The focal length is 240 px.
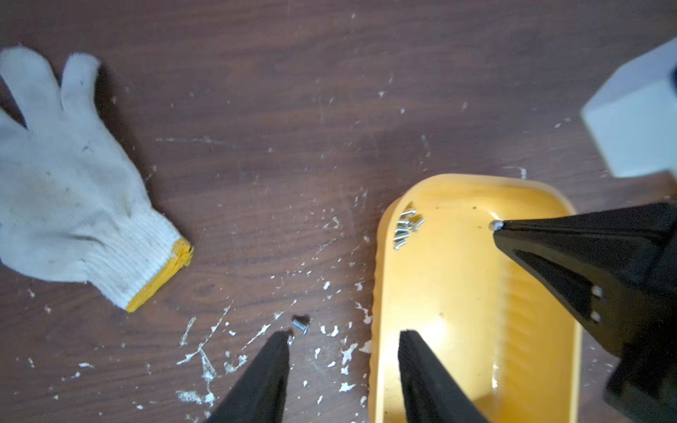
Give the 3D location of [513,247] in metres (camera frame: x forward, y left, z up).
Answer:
(0.136, -0.098, -0.021)

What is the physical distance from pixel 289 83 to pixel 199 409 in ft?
0.946

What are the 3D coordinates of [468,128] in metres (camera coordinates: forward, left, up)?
(0.246, -0.132, 0.078)

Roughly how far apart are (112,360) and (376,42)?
1.179ft

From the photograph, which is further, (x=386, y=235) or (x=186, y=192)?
(x=186, y=192)

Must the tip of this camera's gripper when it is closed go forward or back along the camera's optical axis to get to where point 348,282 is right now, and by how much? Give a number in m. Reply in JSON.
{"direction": "forward", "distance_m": 0.134}

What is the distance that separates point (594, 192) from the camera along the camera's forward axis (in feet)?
0.876

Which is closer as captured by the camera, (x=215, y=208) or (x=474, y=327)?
(x=215, y=208)

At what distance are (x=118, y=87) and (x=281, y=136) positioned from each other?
5.54 inches

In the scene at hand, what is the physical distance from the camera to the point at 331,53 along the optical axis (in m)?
0.227

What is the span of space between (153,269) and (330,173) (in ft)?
0.555

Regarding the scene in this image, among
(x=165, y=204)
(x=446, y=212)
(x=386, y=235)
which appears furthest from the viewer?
(x=446, y=212)

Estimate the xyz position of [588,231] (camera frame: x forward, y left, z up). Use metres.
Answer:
(0.101, -0.105, -0.009)

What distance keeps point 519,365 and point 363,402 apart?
15.5 centimetres

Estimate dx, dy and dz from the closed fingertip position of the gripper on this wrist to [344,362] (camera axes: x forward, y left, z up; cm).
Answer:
(13.3, -0.3, -8.8)

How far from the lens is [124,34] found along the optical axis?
0.665 feet

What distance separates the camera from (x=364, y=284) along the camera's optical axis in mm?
231

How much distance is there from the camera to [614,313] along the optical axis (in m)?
0.090

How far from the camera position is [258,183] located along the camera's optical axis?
21.8 cm

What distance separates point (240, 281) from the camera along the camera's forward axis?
21.6 cm

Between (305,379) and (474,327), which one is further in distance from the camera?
(474,327)

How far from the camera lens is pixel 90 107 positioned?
182mm

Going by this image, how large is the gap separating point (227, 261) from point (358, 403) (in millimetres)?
179

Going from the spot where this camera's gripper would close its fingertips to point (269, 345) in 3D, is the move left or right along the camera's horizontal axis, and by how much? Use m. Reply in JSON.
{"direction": "left", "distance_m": 0.025}

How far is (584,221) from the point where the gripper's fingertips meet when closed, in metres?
0.117

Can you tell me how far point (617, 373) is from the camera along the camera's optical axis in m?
0.084

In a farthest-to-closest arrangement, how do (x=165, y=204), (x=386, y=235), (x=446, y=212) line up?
(x=446, y=212)
(x=165, y=204)
(x=386, y=235)
